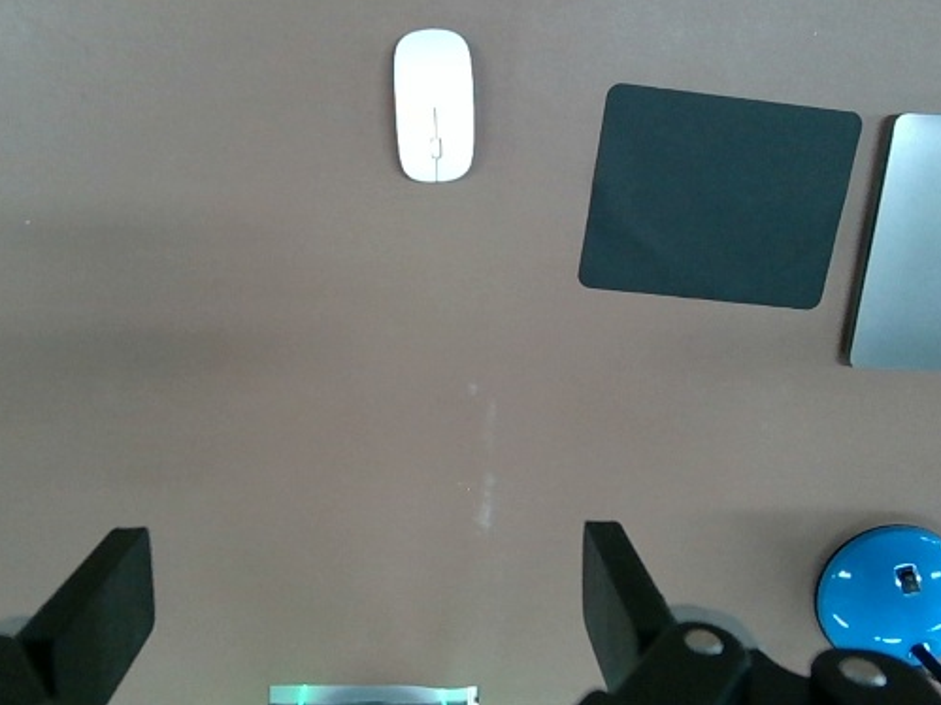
Q: Please estimate the fingertips' distance from the mouse. Give it in inches. A rough figure will do.
A: 17
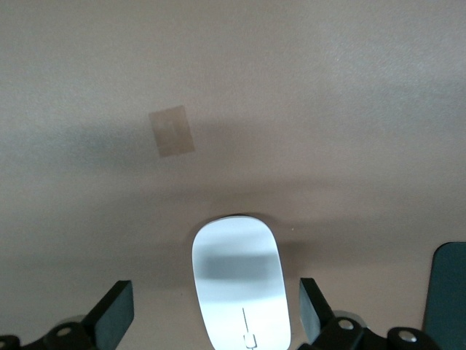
Q: Please estimate the fingertips' distance from the mouse. Give it in inches. A rough figure will do.
A: 1
